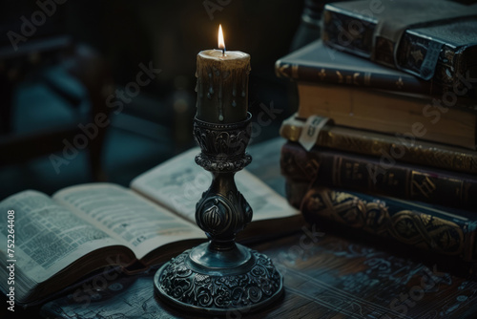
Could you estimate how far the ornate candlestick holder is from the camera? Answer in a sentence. The ornate candlestick holder has a depth from the camera of 99.2 centimeters.
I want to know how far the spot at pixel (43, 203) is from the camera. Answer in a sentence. The camera sees the spot at pixel (43, 203) at a depth of 113.5 centimeters.
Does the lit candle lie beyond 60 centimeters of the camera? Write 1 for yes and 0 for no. 1
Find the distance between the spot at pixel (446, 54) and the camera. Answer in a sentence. From where the picture was taken, the spot at pixel (446, 54) is about 106.5 centimeters away.
